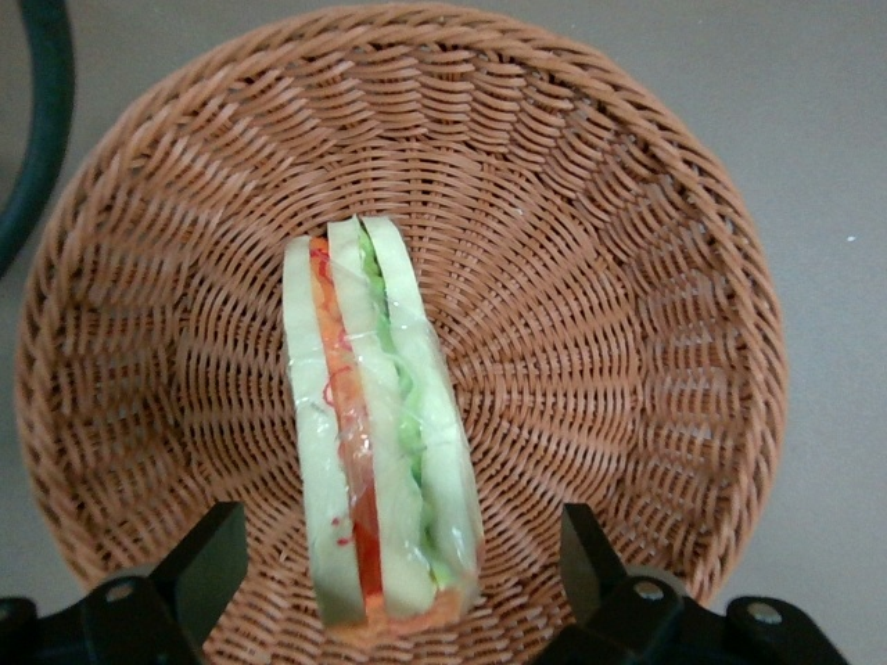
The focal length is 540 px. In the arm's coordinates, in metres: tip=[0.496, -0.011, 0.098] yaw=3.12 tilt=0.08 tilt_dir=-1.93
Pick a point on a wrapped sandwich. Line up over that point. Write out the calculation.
Wrapped sandwich: pixel (376, 442)
Going straight down, the gripper lands at: (407, 511)
Offset right in the picture: about -0.008 m
Offset up in the picture: about 0.022 m
Picture right, in the arm's axes = (cos(yaw), sin(yaw)) = (cos(3.12), sin(3.12)) = (-1.000, 0.022)
Picture up, in the arm's axes = (-sin(yaw), cos(yaw)) = (-0.022, -1.000)
Move = offset right * picture right + offset up * picture up = -0.008 * (-1.000, 0.022) + 0.022 * (-0.022, -1.000) = (0.008, -0.022) m
New position = tip + move = (0.496, -0.011) + (0.008, -0.022) = (0.504, -0.033) m
Length of the move = sqrt(0.008^2 + (-0.022)^2) = 0.023 m
Lined up before moving (within 0.02 m)? 0.023 >= 0.02, so no
